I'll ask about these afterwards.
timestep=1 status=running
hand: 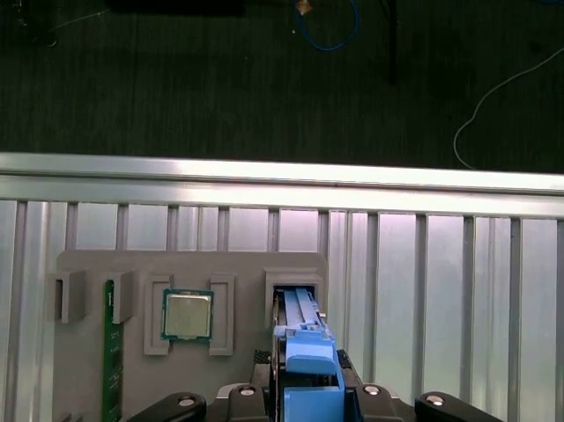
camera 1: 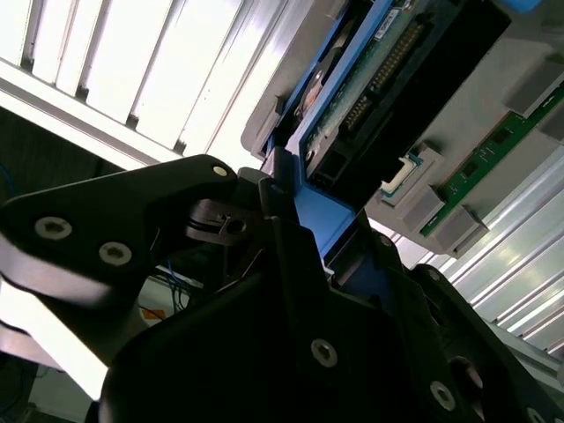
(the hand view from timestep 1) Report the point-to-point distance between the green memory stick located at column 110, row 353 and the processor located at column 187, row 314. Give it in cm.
6 centimeters
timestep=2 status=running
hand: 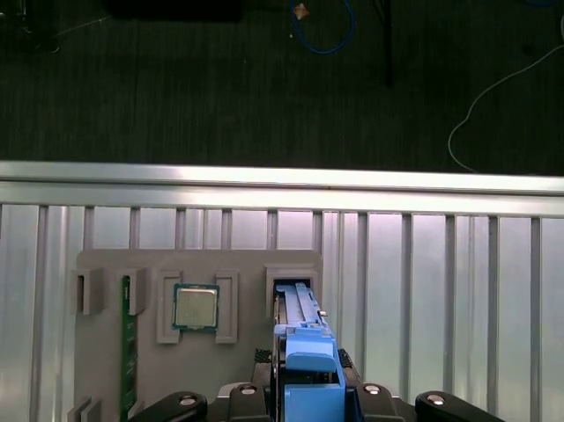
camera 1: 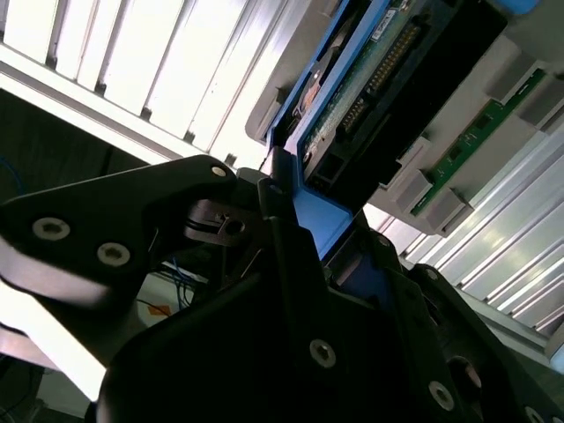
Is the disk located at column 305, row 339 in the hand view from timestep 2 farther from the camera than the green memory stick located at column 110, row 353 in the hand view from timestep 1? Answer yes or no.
No
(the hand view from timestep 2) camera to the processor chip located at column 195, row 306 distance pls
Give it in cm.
28 centimeters
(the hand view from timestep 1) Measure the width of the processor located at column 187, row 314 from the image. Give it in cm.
4 centimeters
